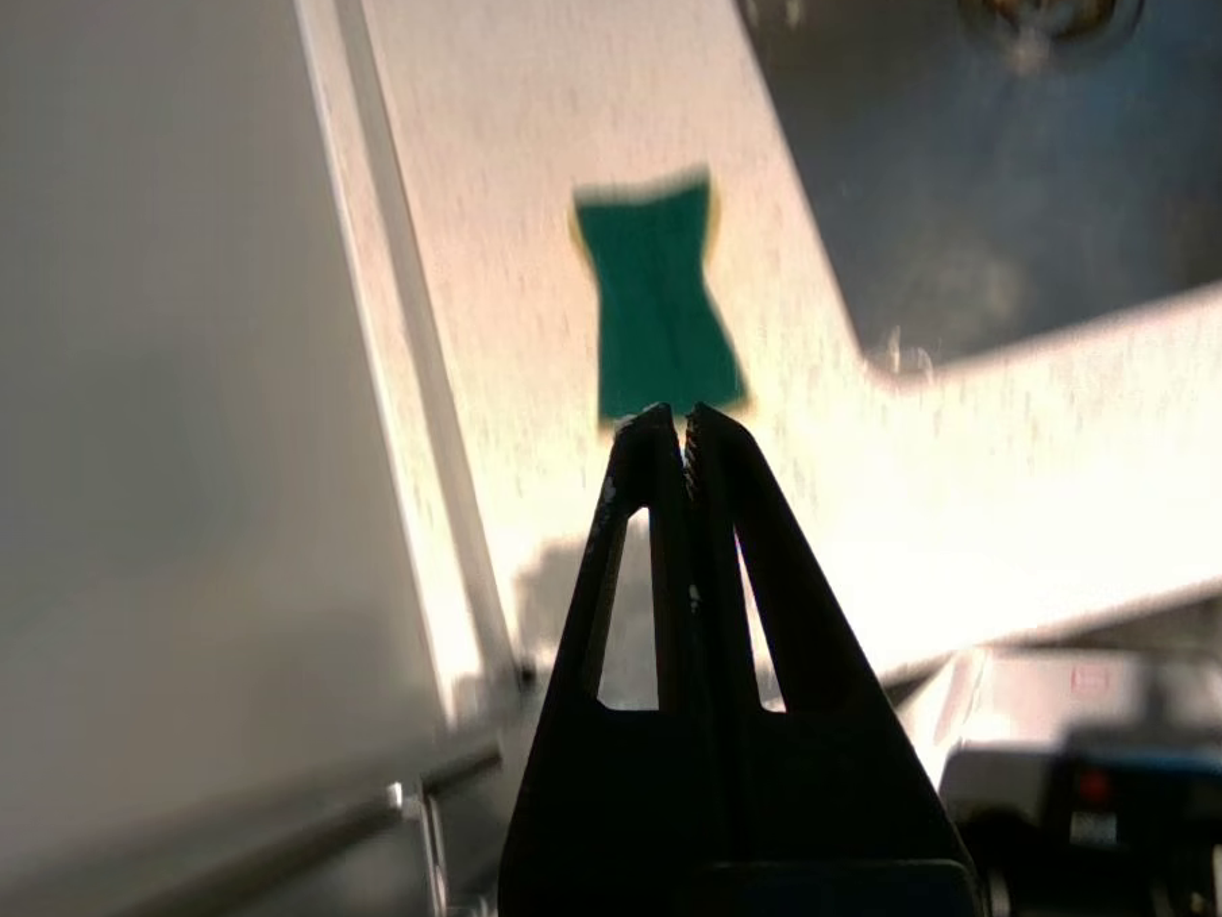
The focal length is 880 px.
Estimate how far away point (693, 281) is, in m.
0.329
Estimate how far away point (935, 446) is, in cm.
32.4
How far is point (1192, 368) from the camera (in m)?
0.319
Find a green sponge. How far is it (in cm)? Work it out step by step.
Pixel: (667, 362)
Edge pixels: (641, 200), (672, 407)
Apparent size = √((672 - 641)² + (407 - 200)²) = 209 px
Real size ≈ 8.2 cm
Depth = focal length · real size / apparent size = 880 · 8.2 / 209 = 34.5 cm
